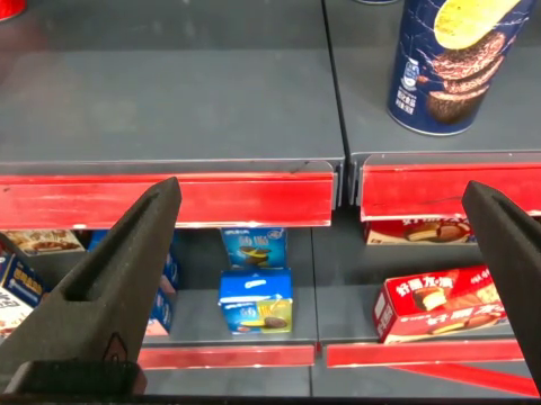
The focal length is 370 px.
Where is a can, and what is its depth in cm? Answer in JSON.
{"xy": [459, 33], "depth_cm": 21.2}
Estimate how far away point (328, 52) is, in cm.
33.5
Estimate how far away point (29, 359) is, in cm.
6.3
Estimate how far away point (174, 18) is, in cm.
37.1
